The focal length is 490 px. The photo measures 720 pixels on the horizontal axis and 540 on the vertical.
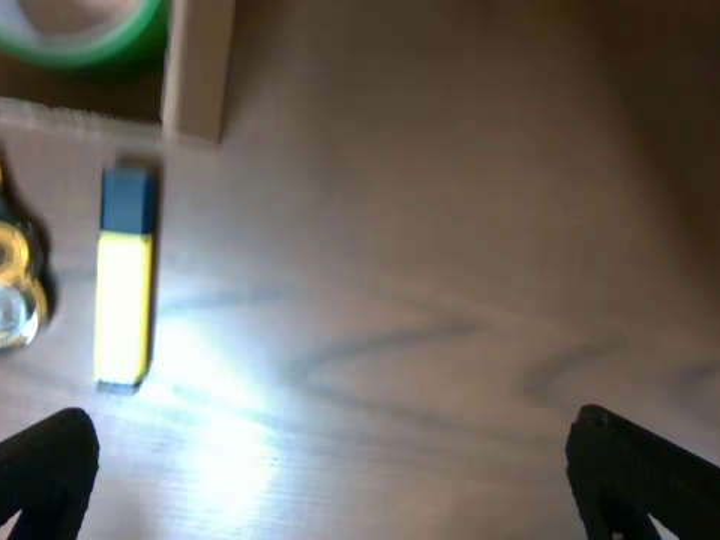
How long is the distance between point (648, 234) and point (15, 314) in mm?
342

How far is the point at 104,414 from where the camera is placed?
0.851ft

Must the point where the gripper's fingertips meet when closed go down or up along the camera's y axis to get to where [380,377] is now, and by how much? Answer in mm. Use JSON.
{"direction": "down", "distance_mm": 27}

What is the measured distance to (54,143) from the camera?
22.8 centimetres

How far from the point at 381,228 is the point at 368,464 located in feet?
0.459

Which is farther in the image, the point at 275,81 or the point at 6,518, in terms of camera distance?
the point at 275,81

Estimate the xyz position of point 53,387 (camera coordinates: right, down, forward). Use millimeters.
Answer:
(-167, 64, 252)

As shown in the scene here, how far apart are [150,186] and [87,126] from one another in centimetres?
4.2

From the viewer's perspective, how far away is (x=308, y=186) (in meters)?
0.252

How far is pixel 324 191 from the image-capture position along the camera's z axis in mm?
254

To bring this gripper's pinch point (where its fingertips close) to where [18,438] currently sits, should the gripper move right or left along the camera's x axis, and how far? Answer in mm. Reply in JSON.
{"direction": "left", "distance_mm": 48}

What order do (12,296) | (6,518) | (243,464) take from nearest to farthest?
1. (6,518)
2. (12,296)
3. (243,464)

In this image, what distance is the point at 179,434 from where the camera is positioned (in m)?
0.268

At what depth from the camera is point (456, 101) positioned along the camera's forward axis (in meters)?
0.254

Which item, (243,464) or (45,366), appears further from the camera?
(243,464)

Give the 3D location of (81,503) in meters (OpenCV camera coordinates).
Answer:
(-0.052, 0.044, 0.087)

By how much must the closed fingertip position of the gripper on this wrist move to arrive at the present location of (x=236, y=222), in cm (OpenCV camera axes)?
(-5.8, -5.9, 15.5)

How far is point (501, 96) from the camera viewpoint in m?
0.258

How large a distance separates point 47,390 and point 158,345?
0.066m

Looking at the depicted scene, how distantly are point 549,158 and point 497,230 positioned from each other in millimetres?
47

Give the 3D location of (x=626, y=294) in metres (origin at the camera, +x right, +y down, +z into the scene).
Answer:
(0.154, 0.014, 0.292)

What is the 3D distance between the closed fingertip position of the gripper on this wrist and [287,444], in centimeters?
19.9

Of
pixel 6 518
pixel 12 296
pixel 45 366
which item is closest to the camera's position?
pixel 6 518

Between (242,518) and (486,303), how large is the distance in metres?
0.191

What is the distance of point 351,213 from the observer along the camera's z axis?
0.258 meters

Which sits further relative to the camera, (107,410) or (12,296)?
(107,410)

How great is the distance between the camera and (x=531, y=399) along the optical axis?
0.973 feet
